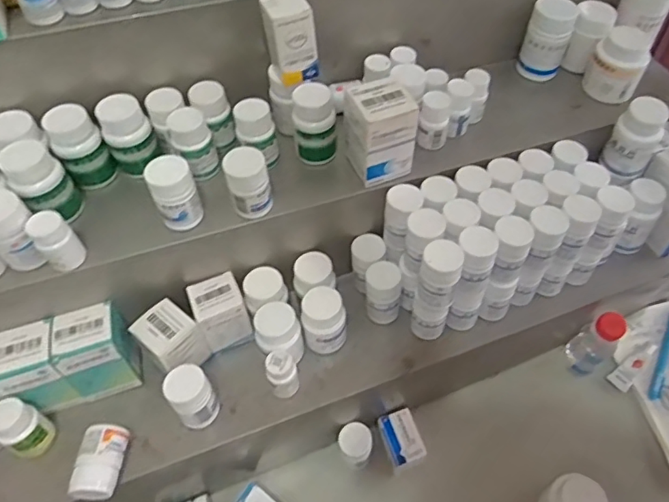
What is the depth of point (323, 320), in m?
0.460
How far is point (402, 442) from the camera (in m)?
0.535
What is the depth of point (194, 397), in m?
0.419
